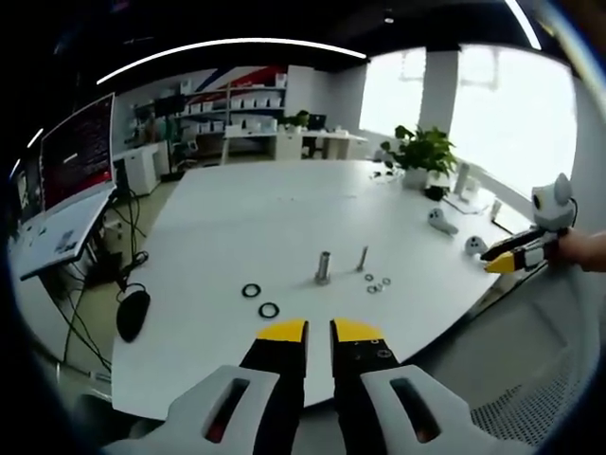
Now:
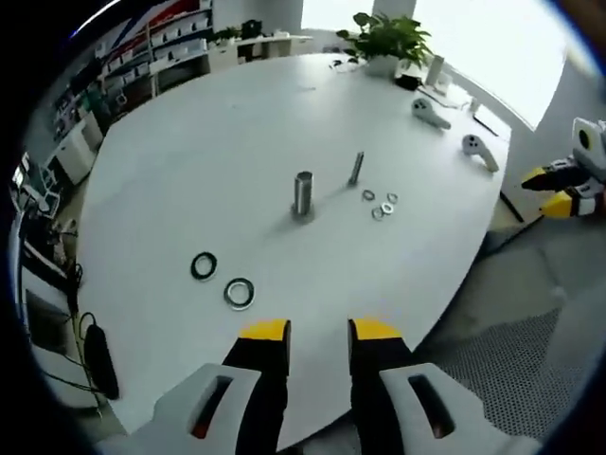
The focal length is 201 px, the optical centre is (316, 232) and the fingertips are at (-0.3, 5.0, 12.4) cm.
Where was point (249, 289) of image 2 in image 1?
[276, 310]
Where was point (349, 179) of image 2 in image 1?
[358, 265]
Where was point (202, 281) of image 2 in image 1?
[248, 298]
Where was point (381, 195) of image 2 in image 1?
[378, 278]
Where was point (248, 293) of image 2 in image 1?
[275, 311]
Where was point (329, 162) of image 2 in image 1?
[346, 251]
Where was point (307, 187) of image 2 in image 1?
[326, 261]
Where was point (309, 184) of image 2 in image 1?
[327, 259]
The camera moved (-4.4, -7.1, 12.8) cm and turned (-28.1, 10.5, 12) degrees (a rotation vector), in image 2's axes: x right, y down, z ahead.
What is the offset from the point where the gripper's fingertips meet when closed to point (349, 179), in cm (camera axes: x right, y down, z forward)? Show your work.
Match in image 1: (358, 265)
Lens distortion: small
Corrected for the turn = (358, 265) rotated by (28.1, -10.5, -12) degrees = (317, 159)
Parallax in x = 317 - 349 = -32 px
Pixels from centre = 317 - 316 = 1 px
Depth = (focal length · move right - pixels from centre · move ahead) / parallax = (201 · (-4.4) - 1 · 12.8) / (-32) = (-884.4 - 12.8) / (-32) = -897.2 / (-32) = 28.0 cm
Right of the camera ≈ 4.8 cm
Down from the camera ≈ -7.6 cm
From the fingertips = (right, down, depth) - fingertips = (4.8, -7.6, 28.0) - (-0.3, 5.0, 12.4) = (5.1, -12.6, 15.6) cm
Would the fingertips close on that exact spot? no
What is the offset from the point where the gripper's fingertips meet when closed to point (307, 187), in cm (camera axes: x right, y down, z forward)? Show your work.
Match in image 1: (326, 261)
Lens distortion: too large to triangulate
Depth ≈ 20.2 cm
Right of the camera = (x - centre x) · depth / focal length = (307 - 316) · 20.2 / 201 = -0.9 cm
Down from the camera = (y - centre y) · depth / focal length = (187 - 232) · 20.2 / 201 = -4.5 cm
From the fingertips = (right, down, depth) - fingertips = (-0.9, -4.5, 20.2) - (-0.3, 5.0, 12.4) = (-0.6, -9.5, 7.8) cm
Would the fingertips close on that exact spot? no
